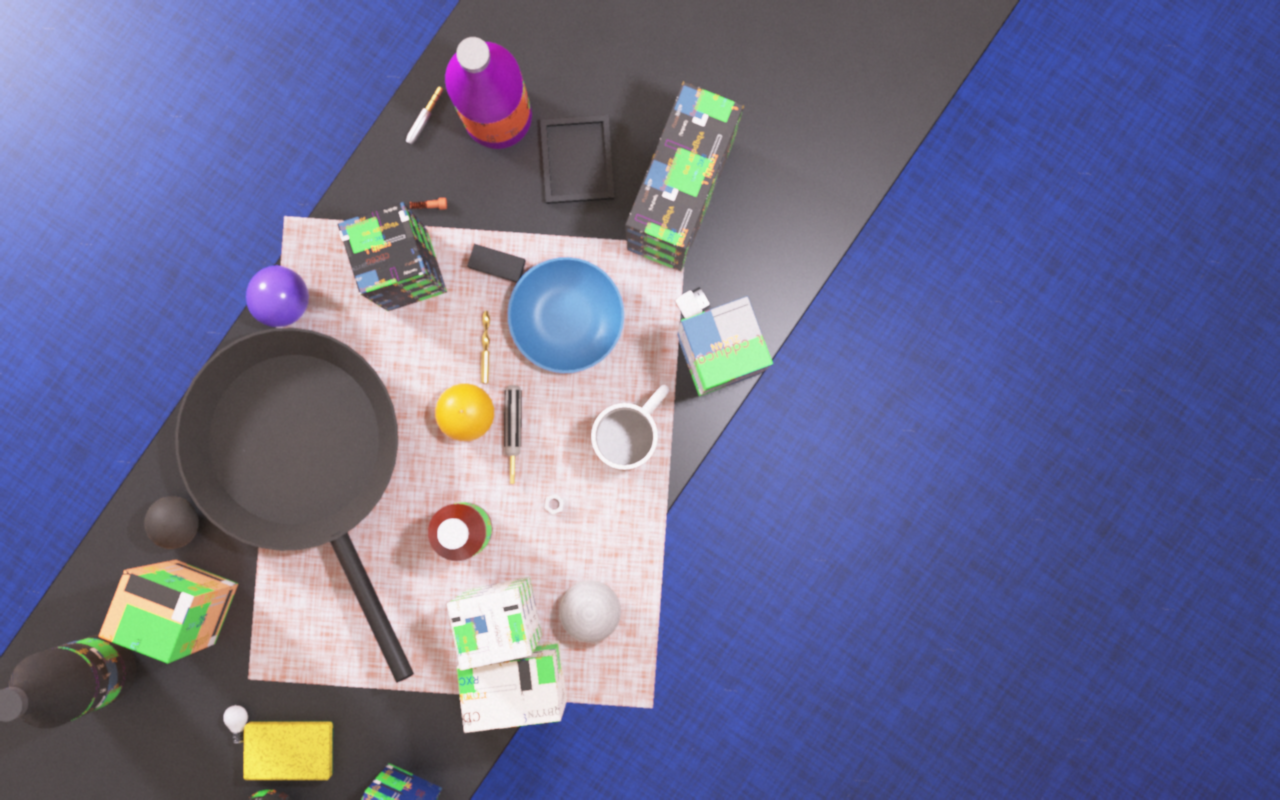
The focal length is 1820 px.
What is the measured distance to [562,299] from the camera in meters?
2.003

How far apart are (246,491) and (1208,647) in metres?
1.428

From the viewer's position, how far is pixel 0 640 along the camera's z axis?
2630mm

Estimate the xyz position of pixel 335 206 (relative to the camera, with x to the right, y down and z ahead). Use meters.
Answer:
(-0.336, -0.214, 2.010)

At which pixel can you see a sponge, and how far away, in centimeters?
(288, 750), 195.9 centimeters

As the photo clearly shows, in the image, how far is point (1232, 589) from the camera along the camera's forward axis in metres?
2.634

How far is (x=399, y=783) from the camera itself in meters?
1.916

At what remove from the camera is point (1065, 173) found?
2.656m

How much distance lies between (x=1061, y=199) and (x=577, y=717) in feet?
3.376

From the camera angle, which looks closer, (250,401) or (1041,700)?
(250,401)

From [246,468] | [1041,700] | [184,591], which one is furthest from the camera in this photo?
[1041,700]

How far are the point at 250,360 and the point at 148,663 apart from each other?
35.0 cm

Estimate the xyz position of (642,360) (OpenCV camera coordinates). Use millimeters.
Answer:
(3, -43, 2004)

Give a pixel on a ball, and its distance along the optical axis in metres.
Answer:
(590,611), 1.928 metres

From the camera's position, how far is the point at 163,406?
8.671 ft

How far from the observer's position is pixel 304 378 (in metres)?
1.999

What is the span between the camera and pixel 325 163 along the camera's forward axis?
104.57 inches

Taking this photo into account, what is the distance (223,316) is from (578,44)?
872mm

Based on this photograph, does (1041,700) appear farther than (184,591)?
Yes
